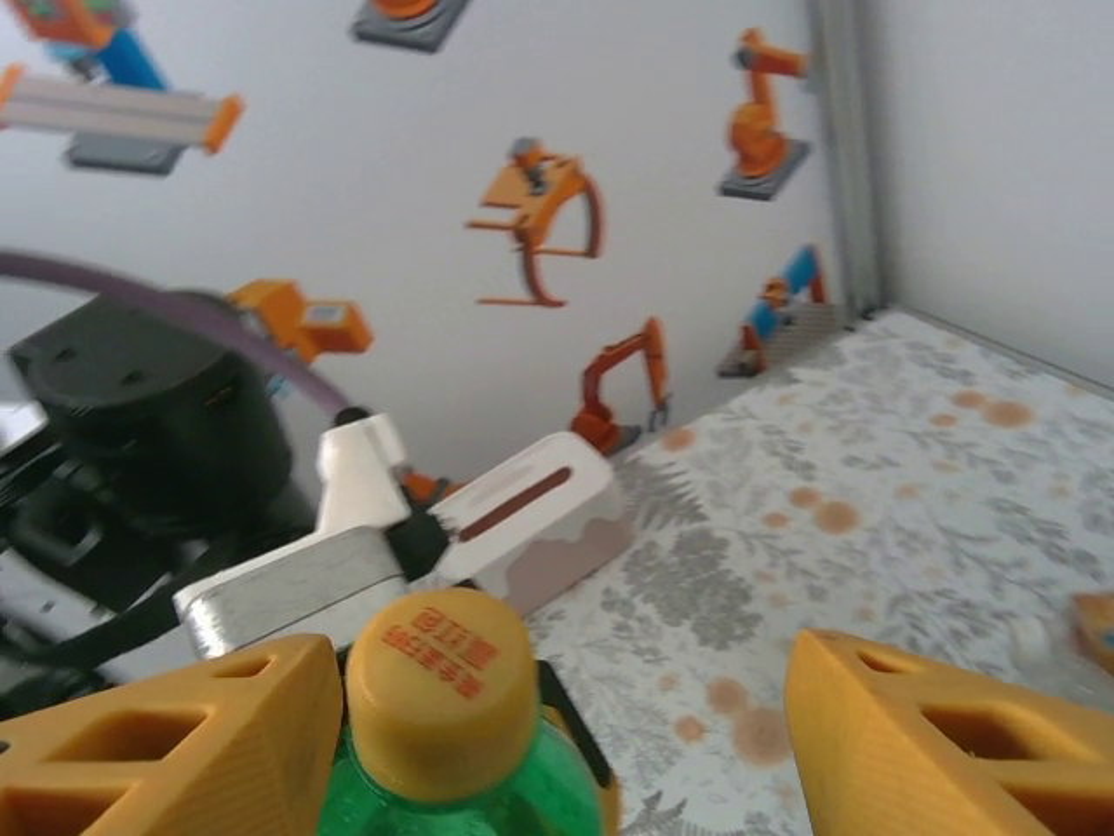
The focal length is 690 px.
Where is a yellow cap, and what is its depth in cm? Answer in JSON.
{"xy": [442, 671], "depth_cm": 10.9}
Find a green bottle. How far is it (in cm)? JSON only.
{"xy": [446, 753], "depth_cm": 10.5}
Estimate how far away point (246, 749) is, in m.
0.069
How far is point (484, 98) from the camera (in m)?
0.662
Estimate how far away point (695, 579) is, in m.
0.638
